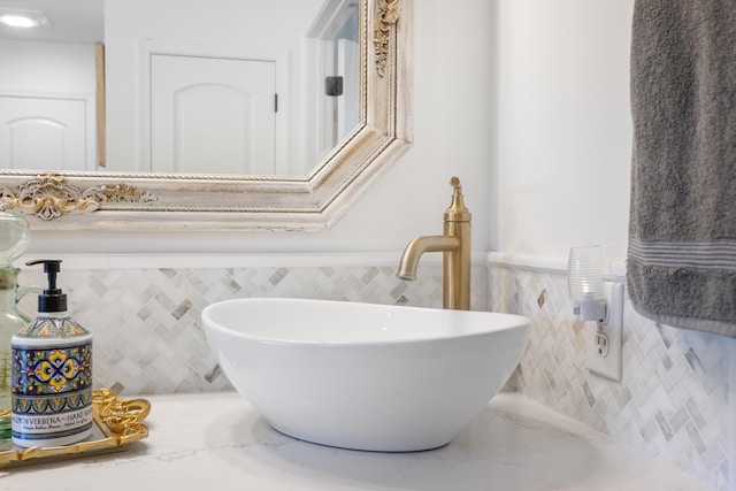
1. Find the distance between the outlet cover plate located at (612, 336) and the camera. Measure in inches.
48.3
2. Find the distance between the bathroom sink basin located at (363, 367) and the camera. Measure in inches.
41.8
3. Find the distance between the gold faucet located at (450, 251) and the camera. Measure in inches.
56.3
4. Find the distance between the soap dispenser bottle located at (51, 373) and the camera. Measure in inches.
44.0
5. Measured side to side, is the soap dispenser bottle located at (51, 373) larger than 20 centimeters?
No
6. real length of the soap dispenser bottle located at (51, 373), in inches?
8.3
